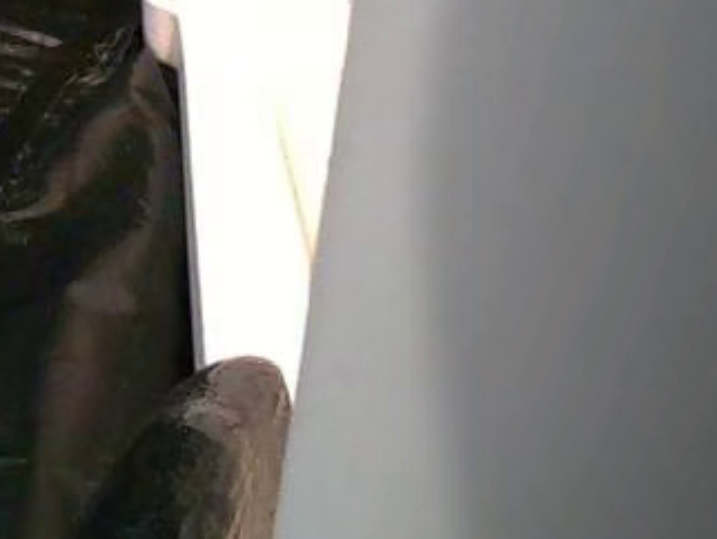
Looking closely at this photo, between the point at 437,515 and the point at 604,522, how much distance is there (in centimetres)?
1.1

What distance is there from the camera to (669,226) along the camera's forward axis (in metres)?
0.056

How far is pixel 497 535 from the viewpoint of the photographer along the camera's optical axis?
6.4 cm

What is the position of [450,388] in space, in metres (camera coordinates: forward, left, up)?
(0.062, -0.006, -0.008)

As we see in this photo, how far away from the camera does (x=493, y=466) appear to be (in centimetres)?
6.3

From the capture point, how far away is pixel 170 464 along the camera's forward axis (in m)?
0.076

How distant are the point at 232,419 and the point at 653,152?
0.044m

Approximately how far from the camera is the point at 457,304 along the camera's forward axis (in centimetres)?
6.2

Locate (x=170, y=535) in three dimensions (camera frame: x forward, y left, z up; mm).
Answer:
(70, 14, -20)

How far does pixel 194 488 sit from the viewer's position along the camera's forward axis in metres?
0.074

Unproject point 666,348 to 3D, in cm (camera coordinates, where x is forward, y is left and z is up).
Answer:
(5.6, -1.9, -0.5)

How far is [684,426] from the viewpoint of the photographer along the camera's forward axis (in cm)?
5.6

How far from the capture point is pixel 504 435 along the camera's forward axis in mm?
62

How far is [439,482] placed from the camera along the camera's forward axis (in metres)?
0.064

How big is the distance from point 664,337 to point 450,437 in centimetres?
1.6

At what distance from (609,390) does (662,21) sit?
2.4cm
